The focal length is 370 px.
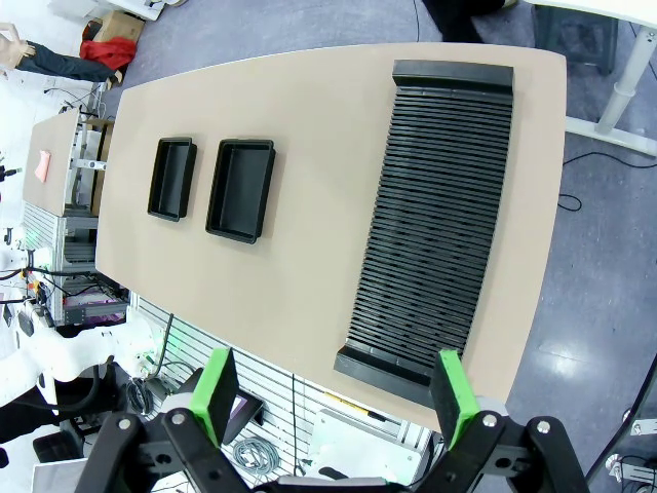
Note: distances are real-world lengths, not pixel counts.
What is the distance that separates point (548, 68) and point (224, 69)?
0.661m

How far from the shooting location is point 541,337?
46.15 inches

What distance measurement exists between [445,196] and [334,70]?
311 mm

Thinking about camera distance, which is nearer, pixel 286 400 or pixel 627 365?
pixel 286 400

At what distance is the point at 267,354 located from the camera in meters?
0.678

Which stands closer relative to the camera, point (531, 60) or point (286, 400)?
point (531, 60)

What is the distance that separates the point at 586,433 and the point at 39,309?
9.338ft

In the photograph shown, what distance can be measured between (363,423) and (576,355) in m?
0.920

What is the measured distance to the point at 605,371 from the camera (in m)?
1.041

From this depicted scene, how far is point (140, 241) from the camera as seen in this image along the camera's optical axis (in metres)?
0.900

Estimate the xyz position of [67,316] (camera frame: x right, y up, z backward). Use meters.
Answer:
(-1.526, -0.355, -1.756)

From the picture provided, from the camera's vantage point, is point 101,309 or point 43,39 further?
point 43,39

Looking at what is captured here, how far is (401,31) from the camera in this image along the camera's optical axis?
1.416 m

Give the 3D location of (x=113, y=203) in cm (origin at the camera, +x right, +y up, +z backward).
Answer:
(-65.5, 16.0, -98.7)

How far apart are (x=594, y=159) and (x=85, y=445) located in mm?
3667

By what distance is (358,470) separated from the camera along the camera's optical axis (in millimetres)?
686

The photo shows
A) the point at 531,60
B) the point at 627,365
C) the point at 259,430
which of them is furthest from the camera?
the point at 627,365

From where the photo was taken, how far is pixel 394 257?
0.526 metres

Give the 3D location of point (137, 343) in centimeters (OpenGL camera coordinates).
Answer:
(-60.3, -27.6, -103.6)

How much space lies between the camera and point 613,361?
3.366ft

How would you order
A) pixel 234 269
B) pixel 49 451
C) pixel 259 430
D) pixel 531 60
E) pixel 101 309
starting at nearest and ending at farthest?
pixel 531 60, pixel 234 269, pixel 259 430, pixel 101 309, pixel 49 451

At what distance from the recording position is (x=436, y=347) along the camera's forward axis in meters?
0.492

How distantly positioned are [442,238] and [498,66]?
25.5 centimetres
